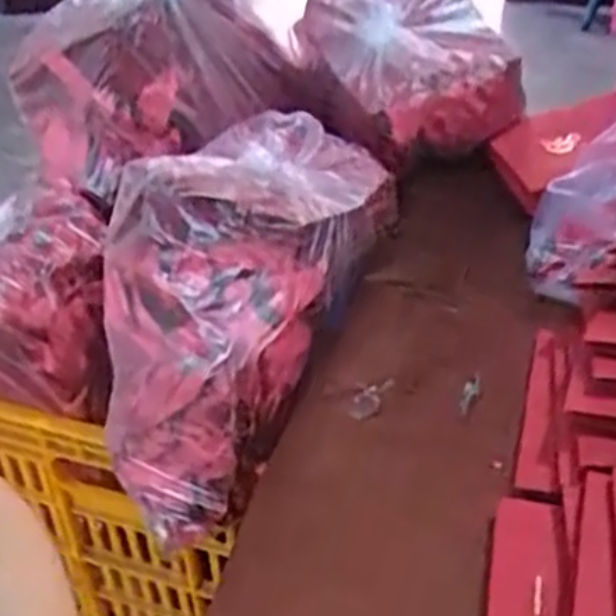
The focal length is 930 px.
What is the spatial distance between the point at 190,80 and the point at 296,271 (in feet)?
0.827

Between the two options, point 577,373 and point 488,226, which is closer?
point 577,373

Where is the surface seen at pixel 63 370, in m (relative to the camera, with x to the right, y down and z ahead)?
(-0.190, 0.049, 0.730)

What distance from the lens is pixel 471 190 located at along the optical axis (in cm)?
78.1

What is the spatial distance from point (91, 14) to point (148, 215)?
8.84 inches

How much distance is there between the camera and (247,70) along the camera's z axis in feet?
2.696

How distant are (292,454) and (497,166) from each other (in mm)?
349

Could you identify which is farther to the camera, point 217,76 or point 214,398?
point 217,76

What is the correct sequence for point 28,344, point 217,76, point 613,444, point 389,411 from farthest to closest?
point 217,76 > point 28,344 > point 389,411 > point 613,444

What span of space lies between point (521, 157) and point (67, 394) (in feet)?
1.380

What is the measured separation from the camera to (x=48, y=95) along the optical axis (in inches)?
31.17

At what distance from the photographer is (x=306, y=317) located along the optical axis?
61.9 centimetres

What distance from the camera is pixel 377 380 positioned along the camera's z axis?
0.582 metres

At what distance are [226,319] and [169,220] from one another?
7.9 centimetres

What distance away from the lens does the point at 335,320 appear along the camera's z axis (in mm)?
631

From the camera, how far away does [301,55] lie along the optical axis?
0.838 m

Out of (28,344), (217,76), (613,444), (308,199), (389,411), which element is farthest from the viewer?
(217,76)

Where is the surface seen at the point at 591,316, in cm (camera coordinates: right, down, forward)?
(16.7, 0.5, 54.8)

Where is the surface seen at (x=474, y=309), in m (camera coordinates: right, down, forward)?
(0.119, 0.001, 0.669)

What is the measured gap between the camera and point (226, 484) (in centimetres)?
64.0

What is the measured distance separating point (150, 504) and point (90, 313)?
0.163 metres

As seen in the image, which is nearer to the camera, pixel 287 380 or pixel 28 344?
pixel 287 380

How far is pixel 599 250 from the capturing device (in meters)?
0.631
